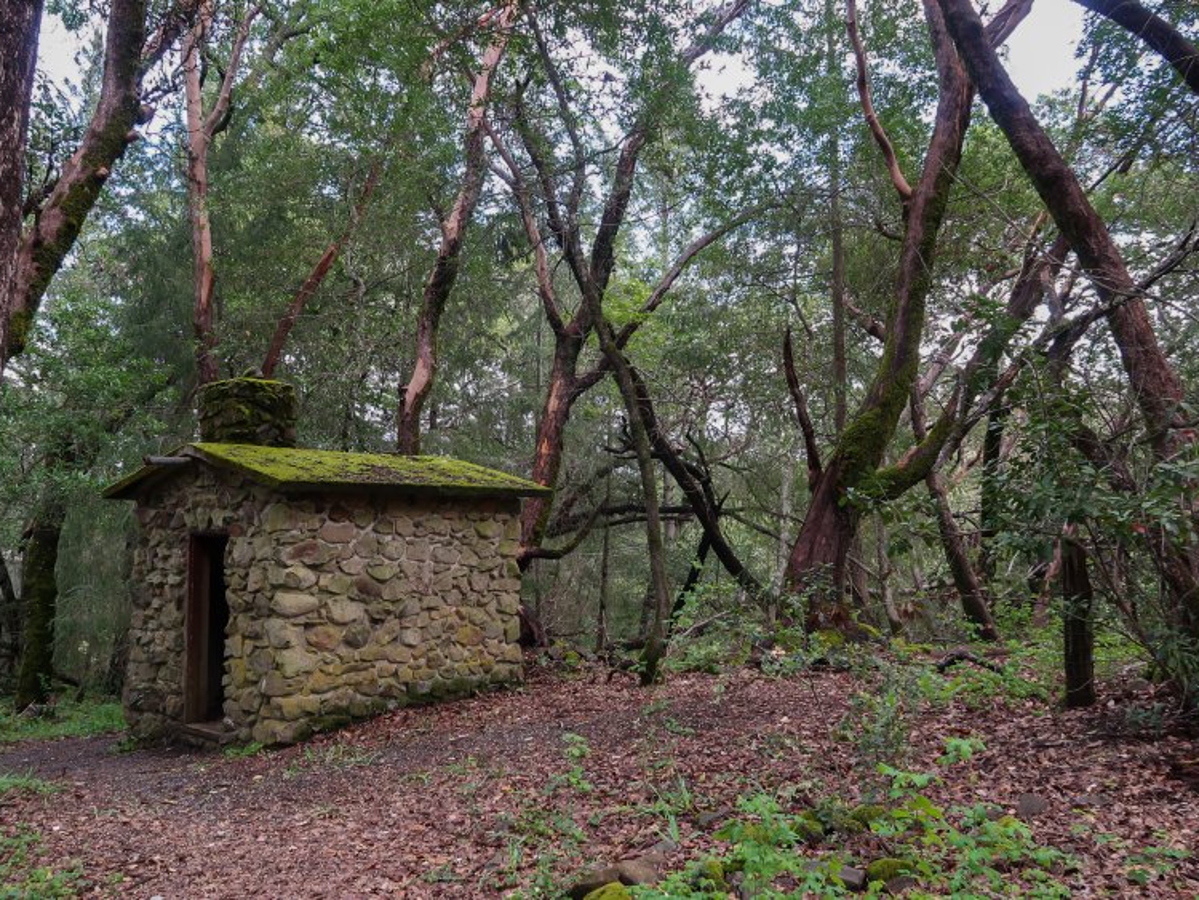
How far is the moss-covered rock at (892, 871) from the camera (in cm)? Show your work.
Opposite edges: (865, 870), (913, 869)
Actual size ≈ 16.9 cm
Size in pixels = √((913 - 865)² + (870 - 869)²) = 48 px
Focal length ≈ 860 px
Depth = focal length · actual size / size in pixels = 860 · 16.9 / 48 = 302.8 cm
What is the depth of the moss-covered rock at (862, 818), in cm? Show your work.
Opposite edges: (838, 824), (885, 813)
Actual size ≈ 19.4 cm
Size in pixels = √((885 - 838)² + (824 - 813)²) = 48 px
Depth = focal length · actual size / size in pixels = 860 · 19.4 / 48 = 347.6 cm
